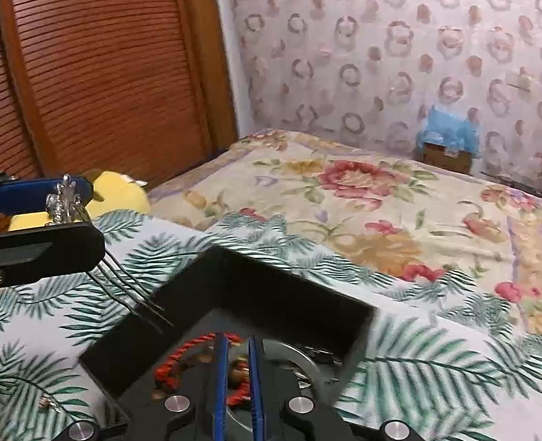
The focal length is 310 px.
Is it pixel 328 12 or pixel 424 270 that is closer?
pixel 424 270

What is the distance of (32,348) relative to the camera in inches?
8.36

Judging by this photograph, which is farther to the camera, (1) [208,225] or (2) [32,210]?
(1) [208,225]

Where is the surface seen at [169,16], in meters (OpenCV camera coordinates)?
(-0.362, -0.827, 0.981)

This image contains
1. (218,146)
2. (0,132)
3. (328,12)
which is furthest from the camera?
(328,12)

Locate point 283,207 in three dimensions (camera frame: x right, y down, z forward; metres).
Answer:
(0.038, -0.038, 0.926)

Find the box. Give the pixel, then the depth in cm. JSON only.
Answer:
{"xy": [239, 291], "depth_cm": 22.2}

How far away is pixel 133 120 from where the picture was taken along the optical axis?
0.98 meters

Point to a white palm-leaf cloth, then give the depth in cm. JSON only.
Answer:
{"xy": [440, 371], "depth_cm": 17.3}

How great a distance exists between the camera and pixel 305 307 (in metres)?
0.19

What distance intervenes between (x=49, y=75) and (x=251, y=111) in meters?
1.72

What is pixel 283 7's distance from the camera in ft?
5.56

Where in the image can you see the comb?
[66, 200]

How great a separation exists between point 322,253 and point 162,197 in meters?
0.51

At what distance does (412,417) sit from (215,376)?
144 mm

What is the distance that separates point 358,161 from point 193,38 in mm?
837

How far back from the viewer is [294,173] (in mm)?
1124

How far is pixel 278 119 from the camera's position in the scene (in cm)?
218.9

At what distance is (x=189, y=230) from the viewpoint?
34.8 centimetres

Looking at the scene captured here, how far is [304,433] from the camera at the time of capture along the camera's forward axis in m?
0.07
